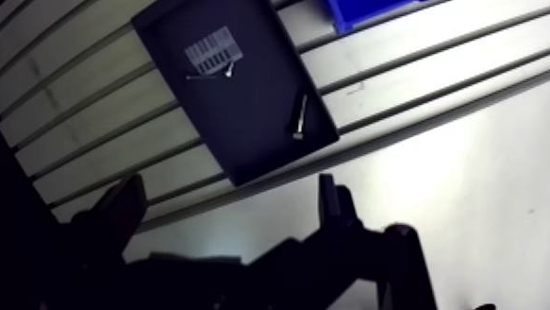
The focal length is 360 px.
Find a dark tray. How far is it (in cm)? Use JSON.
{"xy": [210, 26], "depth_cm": 34.0}
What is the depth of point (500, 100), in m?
0.370
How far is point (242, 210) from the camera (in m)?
0.424
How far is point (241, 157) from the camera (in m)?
0.399
